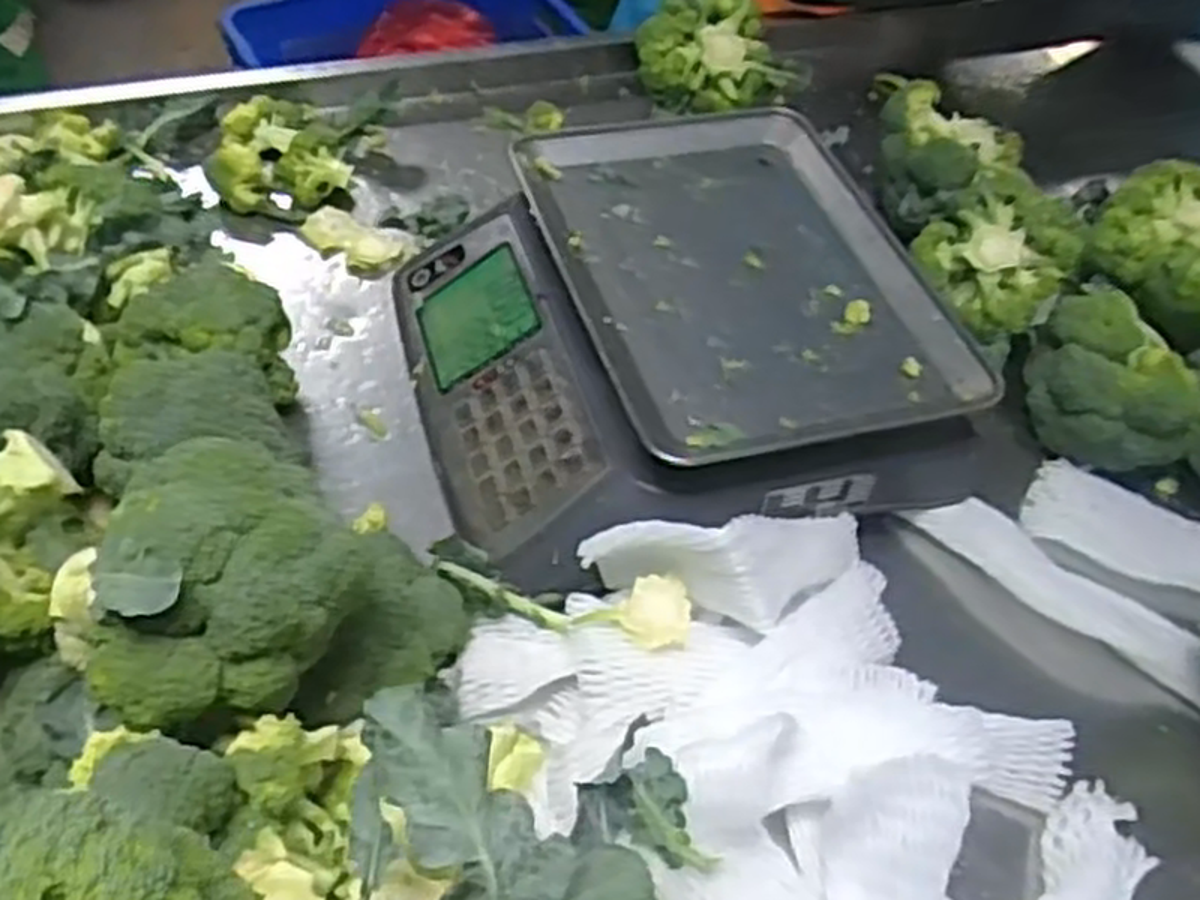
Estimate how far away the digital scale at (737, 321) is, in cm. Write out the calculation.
Edges: (445, 501), (999, 374)
Physical span ~ 39.4 cm
Span in pixels = sqrt((999 - 445)**2 + (501 - 374)**2) = 568 px
Focal length ~ 1100 px
Depth = focal length * physical span / span in pixels = 1100 * 39.4 / 568 = 76.3 cm
